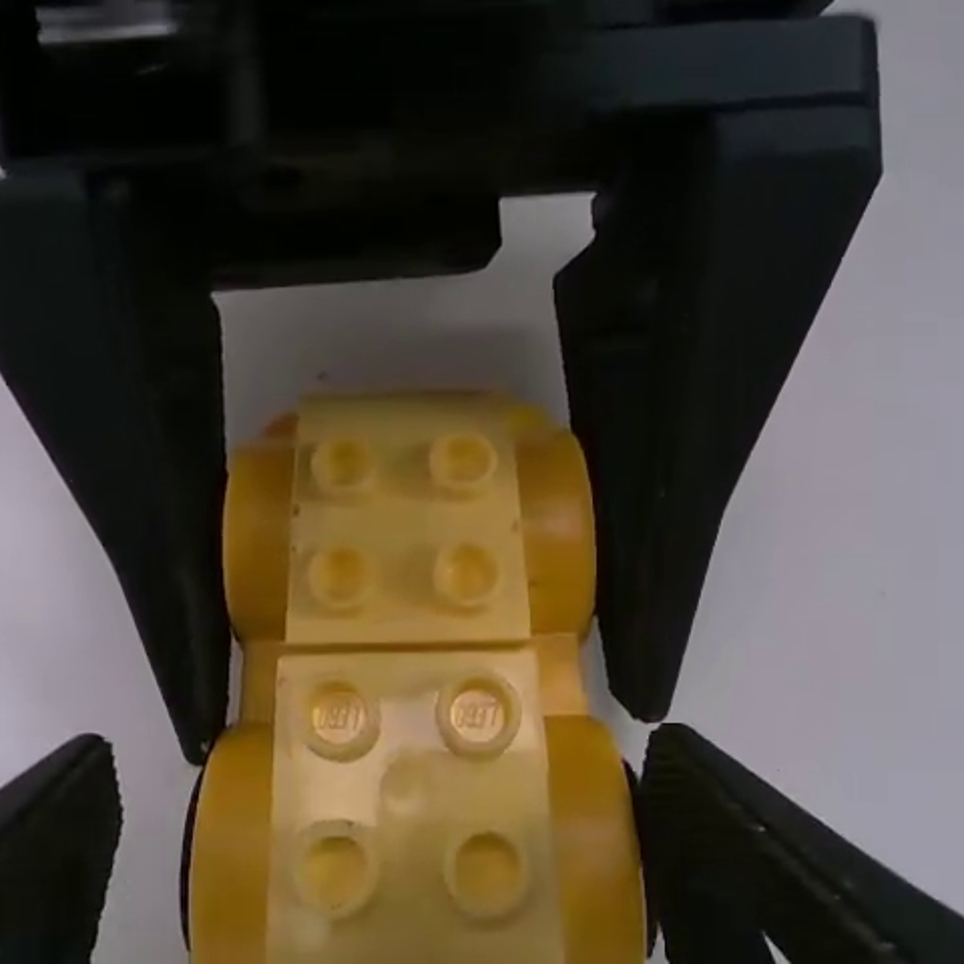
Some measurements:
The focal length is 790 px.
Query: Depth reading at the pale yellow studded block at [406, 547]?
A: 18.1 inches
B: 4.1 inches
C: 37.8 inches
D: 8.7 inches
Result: B
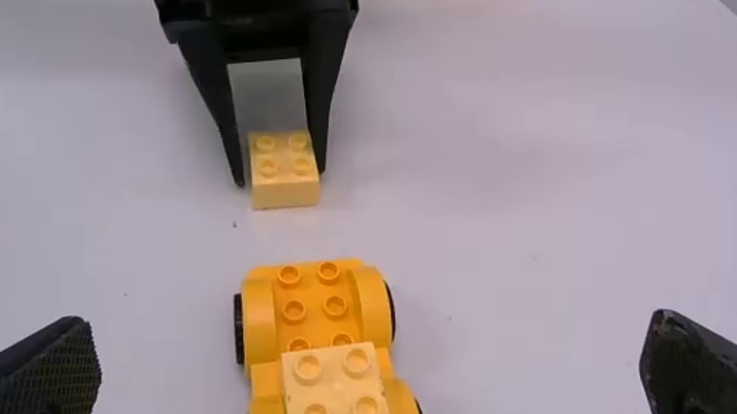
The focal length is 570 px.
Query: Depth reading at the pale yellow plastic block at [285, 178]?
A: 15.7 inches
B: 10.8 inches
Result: B
